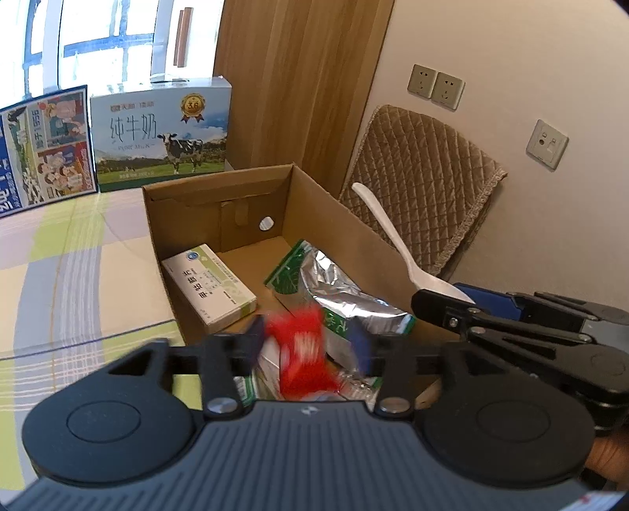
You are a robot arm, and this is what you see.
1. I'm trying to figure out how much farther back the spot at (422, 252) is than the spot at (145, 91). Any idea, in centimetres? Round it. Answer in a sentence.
It's 32cm farther away.
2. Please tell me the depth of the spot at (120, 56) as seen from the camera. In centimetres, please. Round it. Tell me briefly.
Somewhere near 191cm.
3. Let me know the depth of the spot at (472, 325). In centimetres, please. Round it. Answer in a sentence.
The depth is 13cm.
